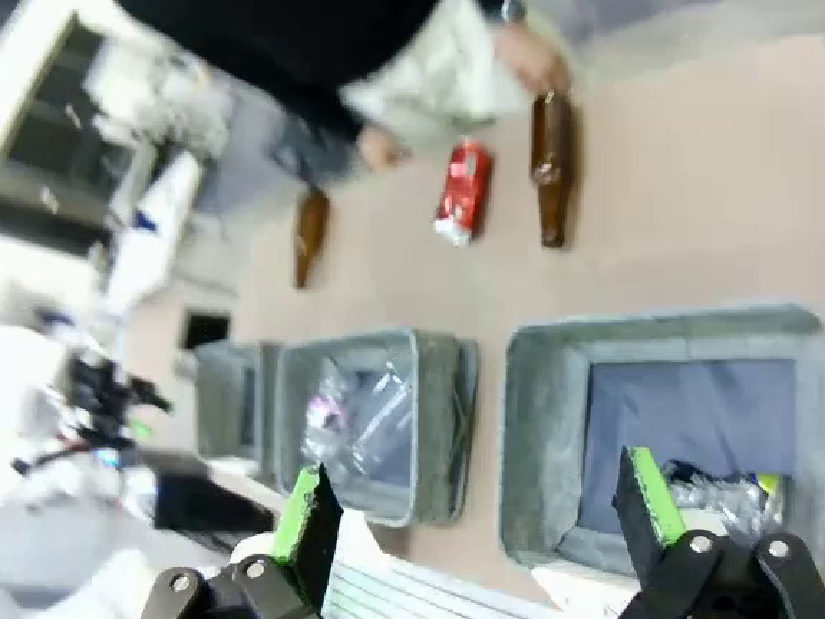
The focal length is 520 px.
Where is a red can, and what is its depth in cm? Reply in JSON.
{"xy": [456, 221], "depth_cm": 63.8}
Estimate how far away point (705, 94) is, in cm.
48.0
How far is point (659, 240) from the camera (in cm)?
49.4
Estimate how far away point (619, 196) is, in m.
0.534
